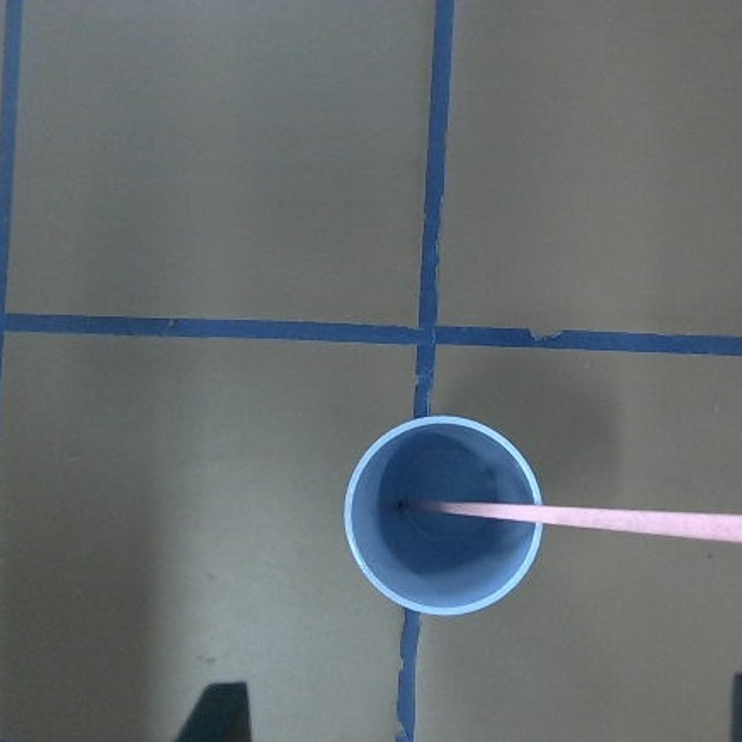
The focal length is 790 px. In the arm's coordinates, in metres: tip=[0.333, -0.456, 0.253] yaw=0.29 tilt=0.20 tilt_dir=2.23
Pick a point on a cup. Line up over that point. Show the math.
Cup: pixel (433, 562)
Going straight down, the gripper lands at: (487, 578)
Offset right in the picture ≈ -0.027 m
Offset up in the picture ≈ 0.000 m
Picture right, in the arm's axes = (cos(yaw), sin(yaw)) = (cos(0.29), sin(0.29)) = (0.958, 0.286)
Picture up, in the arm's axes = (-sin(yaw), cos(yaw)) = (-0.286, 0.958)
Move = offset right × picture right + offset up × picture up = -0.027 × (0.958, 0.286) + 0.000 × (-0.286, 0.958) = (-0.026, -0.008) m
New position = tip + move = (0.333, -0.456) + (-0.026, -0.008) = (0.307, -0.464) m
Distance to move = √((-0.026)² + (-0.008)²) = 0.027 m
Lined up already (within 0.02 m)? 0.027 ≥ 0.02, so no
